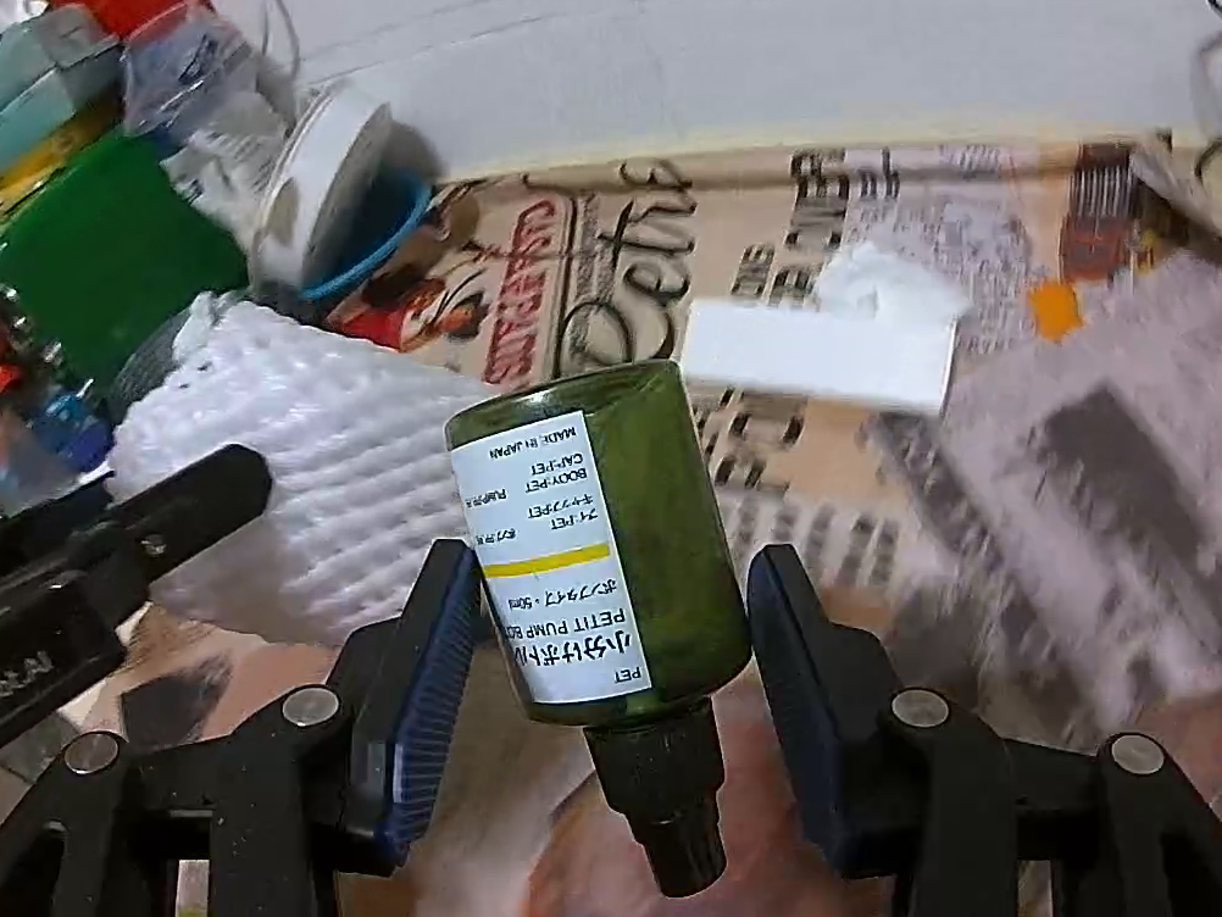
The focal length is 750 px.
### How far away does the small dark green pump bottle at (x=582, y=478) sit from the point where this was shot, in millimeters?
101 millimeters

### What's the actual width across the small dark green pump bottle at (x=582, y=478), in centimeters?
3.6 centimeters

